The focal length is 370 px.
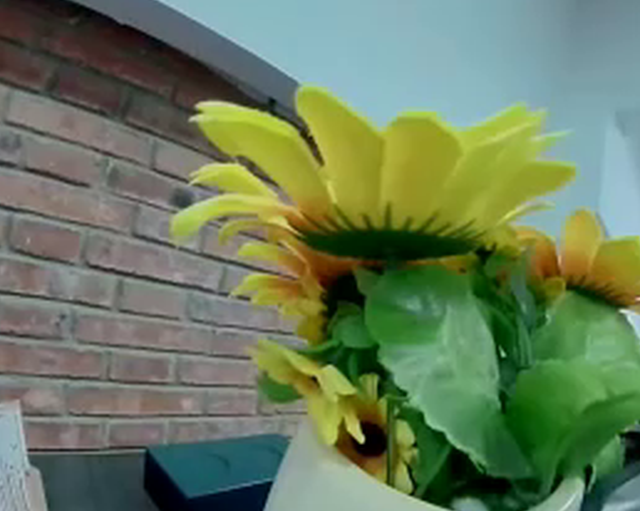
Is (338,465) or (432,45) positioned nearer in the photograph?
(338,465)

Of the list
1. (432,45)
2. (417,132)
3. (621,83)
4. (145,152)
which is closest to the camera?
(417,132)

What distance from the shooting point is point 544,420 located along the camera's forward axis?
0.06 metres

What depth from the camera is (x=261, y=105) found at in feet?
2.45

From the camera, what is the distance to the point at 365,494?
0.06 meters

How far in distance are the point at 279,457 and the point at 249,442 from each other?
67 mm

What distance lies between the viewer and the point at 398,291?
75 mm

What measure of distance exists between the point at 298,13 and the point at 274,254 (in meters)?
0.68

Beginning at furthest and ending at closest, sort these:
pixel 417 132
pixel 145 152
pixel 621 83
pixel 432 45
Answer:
pixel 621 83 > pixel 432 45 > pixel 145 152 > pixel 417 132

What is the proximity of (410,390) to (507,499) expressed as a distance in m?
0.03

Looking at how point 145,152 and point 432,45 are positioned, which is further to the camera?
point 432,45

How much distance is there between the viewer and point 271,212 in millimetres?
80

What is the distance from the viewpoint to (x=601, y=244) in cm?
9.5

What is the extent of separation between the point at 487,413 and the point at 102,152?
67.3 centimetres

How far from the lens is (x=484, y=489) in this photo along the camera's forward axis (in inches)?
2.47

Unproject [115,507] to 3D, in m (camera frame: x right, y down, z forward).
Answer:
(-0.293, 0.311, 0.420)

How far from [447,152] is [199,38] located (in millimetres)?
634

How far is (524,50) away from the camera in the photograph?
1125 millimetres

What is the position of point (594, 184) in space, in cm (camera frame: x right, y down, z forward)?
(94.6, -30.4, 112.8)

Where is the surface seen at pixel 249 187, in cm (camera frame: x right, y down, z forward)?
(-1.5, -1.5, 8.4)

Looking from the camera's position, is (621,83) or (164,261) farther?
(621,83)

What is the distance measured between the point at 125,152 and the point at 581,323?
0.67 meters

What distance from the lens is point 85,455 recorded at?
1.773 feet
